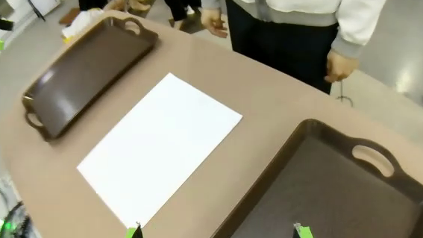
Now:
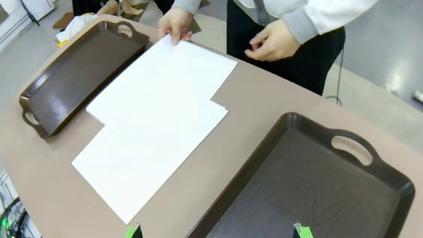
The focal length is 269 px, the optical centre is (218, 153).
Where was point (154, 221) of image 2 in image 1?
[165, 233]
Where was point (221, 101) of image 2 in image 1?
[234, 106]
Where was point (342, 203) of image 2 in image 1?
[362, 216]
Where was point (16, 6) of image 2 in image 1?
[21, 1]
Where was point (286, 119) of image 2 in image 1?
[306, 125]
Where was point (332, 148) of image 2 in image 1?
[353, 158]
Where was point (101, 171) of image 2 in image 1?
[108, 178]
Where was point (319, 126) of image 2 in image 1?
[340, 134]
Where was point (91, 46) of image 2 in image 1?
[97, 44]
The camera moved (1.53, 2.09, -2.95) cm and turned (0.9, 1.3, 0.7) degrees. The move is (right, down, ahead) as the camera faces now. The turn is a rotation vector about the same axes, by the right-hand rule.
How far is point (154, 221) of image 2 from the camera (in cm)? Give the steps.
Match in image 1: (165, 233)
Lens distortion: small
Without the rotation = (165, 233) rotated by (-0.9, -1.3, -0.7) degrees = (159, 239)
Disparity in y = 239 - 221 = 18 px
Pixels from centre = 239 - 153 = 86 px
Depth = (focal length · move down - pixels from centre · move ahead) / disparity = (269 · 2.09 - 86 · (-2.95)) / 18 = (562.21 - (-253.7)) / 18 = 815.91 / 18 = 45.3 cm
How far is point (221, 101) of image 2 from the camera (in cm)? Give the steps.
Match in image 1: (234, 106)
Lens distortion: small
Without the rotation = (234, 106) rotated by (-0.9, -1.3, -0.7) degrees = (227, 110)
Disparity in y = 110 - 101 = 9 px, too small to triangulate
Estimated depth ≈ 55.6 cm
